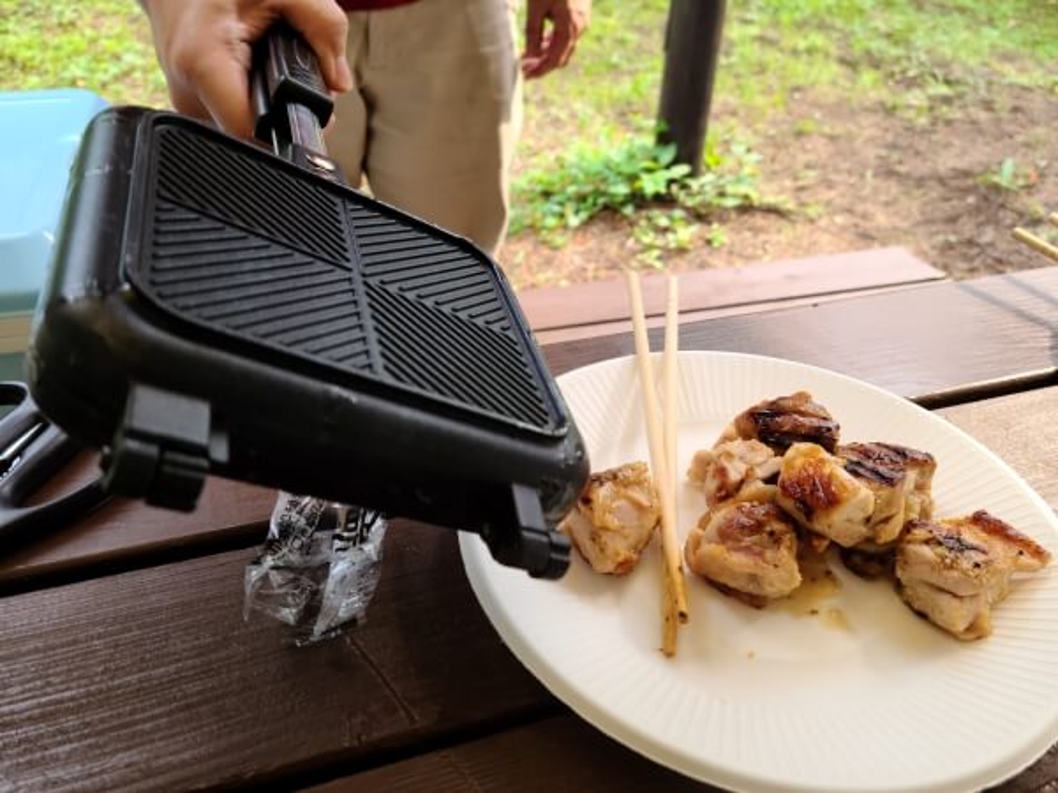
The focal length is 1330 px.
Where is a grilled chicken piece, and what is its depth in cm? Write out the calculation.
Location: (963, 570)
Opposite edges: (900, 587), (1044, 548)
Apparent span = √((1044 − 900)² + (587 − 548)²) = 149 px
Physical span ≈ 5.3 cm
Distance = focal length × physical span / apparent span = 1330 × 5.3 / 149 = 47.3 cm
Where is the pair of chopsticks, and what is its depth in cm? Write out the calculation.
Location: (663, 448)
Opposite edges: (632, 272), (674, 652)
Apparent span = √((674 − 632)² + (652 − 272)²) = 382 px
Physical span ≈ 14.9 cm
Distance = focal length × physical span / apparent span = 1330 × 14.9 / 382 = 51.9 cm
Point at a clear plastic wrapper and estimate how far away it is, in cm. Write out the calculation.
Location: (316, 566)
Opposite edges: (283, 621), (353, 506)
Apparent span = √((353 − 283)² + (621 − 506)²) = 135 px
Physical span ≈ 4.8 cm
Distance = focal length × physical span / apparent span = 1330 × 4.8 / 135 = 47.3 cm
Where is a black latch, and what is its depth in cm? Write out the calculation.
Location: (161, 448)
Opposite edges: (149, 503), (177, 393)
Apparent span = √((177 − 149)² + (503 − 393)²) = 114 px
Physical span ≈ 2.8 cm
Distance = focal length × physical span / apparent span = 1330 × 2.8 / 114 = 32.7 cm
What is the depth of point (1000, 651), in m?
0.461
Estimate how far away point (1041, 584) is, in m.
0.484
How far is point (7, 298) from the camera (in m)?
0.665
